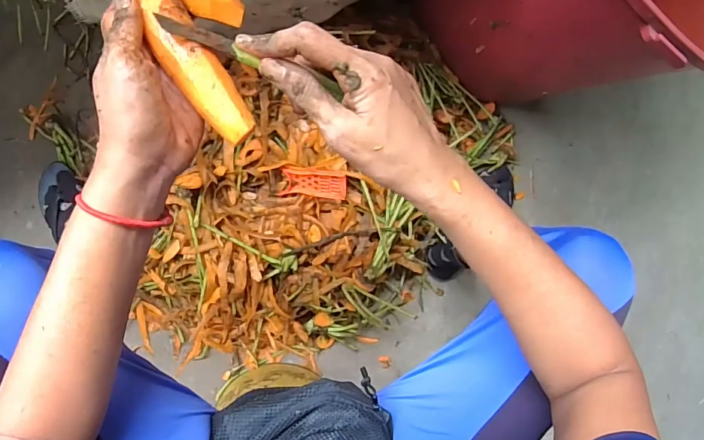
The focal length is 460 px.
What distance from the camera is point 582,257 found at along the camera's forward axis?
0.380 metres

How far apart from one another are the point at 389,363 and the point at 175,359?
0.409 m

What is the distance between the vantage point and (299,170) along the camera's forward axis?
71.4 centimetres

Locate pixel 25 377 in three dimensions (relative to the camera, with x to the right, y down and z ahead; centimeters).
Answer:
(-20.1, 9.5, 22.3)

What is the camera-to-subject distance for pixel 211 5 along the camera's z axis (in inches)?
10.55

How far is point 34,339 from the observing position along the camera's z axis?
231 mm

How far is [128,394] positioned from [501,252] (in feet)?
1.074

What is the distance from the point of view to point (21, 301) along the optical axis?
10.40 inches

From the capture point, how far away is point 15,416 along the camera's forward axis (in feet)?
0.706

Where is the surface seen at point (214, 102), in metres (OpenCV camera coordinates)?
(-0.077, -0.071, 0.258)

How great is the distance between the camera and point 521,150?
0.905 m

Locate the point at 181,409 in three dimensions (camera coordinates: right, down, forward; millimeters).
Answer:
(-160, 182, 395)

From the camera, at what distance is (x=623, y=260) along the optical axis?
38.9cm

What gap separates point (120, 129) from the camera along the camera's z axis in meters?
0.237

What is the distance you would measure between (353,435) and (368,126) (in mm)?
298
